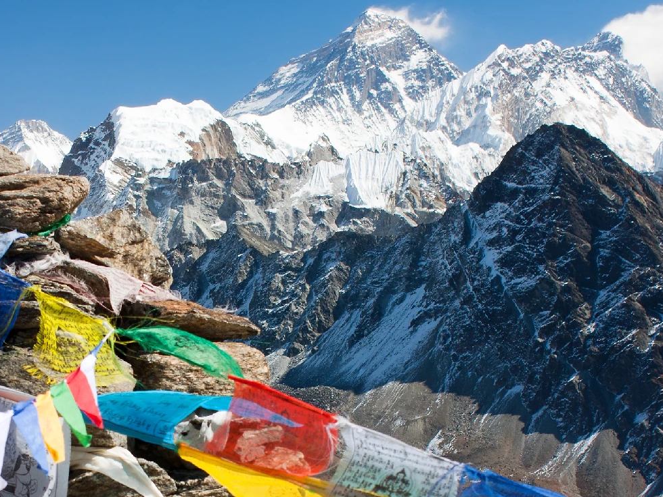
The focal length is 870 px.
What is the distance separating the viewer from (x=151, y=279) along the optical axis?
10.7 metres

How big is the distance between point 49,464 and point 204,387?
2625 millimetres

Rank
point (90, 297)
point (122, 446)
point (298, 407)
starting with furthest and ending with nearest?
point (90, 297) → point (122, 446) → point (298, 407)

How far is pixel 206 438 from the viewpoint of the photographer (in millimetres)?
5420

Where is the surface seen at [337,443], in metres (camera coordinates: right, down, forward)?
(0.03, 1.18, 5.25)

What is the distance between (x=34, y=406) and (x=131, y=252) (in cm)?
509

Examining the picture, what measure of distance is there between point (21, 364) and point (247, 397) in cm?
261

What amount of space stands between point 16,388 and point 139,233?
4.17m

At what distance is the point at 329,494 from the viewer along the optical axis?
523 centimetres

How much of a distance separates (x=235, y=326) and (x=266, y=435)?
3784mm

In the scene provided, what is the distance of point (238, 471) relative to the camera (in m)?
5.37

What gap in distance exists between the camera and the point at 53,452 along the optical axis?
551 centimetres

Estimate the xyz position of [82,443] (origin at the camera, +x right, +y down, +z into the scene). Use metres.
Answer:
(-1.74, 1.36, 5.91)

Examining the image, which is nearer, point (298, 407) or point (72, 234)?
point (298, 407)

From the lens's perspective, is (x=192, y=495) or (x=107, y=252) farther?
(x=107, y=252)

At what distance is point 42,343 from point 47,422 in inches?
78.0

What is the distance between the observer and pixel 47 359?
719 cm

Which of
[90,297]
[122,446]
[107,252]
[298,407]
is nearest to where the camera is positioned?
[298,407]

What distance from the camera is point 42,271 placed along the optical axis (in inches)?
324

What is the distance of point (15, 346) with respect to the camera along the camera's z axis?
7318mm

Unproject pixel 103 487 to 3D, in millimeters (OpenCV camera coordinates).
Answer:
(-1687, 1770, 6289)

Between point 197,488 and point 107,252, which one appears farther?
point 107,252

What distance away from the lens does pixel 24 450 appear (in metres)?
5.67
